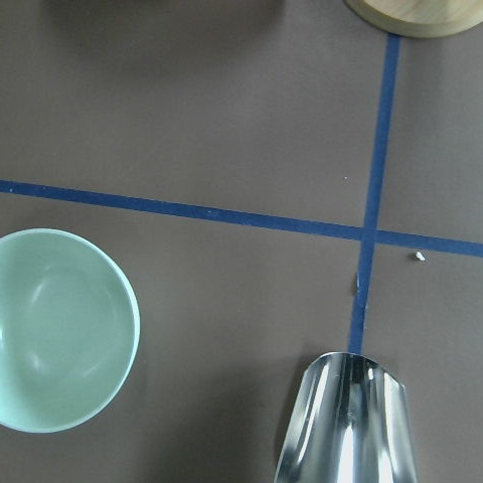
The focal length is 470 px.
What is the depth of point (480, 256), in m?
0.343
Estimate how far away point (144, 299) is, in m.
0.364
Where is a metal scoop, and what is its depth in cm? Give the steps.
Position in the image: (349, 428)
Opposite edges: (291, 417), (408, 417)
Apparent span = 408 - 291 = 117 px
Physical span ≈ 8.3 cm
Distance = focal length · physical span / apparent span = 470 · 8.3 / 117 = 33.3 cm
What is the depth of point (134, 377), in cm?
36.0
